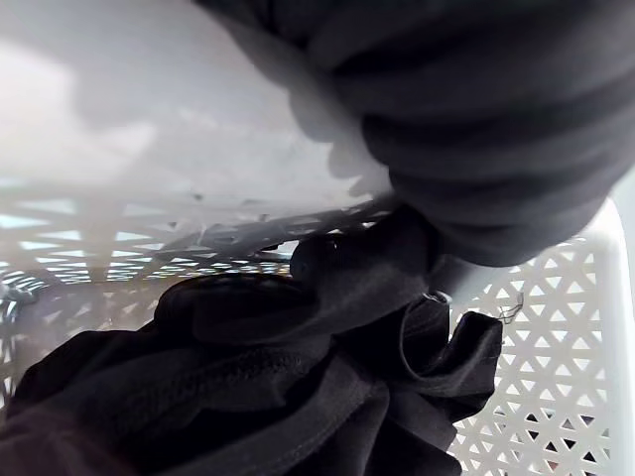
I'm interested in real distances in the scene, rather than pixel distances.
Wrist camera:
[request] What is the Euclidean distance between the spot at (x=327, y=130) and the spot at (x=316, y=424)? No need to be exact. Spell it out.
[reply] seven centimetres
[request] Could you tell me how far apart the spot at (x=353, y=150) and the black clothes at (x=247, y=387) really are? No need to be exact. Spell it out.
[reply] six centimetres
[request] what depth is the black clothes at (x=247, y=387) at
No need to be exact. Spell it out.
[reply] seven centimetres
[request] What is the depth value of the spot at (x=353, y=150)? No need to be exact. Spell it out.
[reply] six centimetres
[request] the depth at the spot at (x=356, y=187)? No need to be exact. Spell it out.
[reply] seven centimetres
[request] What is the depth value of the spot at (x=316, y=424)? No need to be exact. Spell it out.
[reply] seven centimetres
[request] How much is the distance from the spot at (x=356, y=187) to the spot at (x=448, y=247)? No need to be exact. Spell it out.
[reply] three centimetres
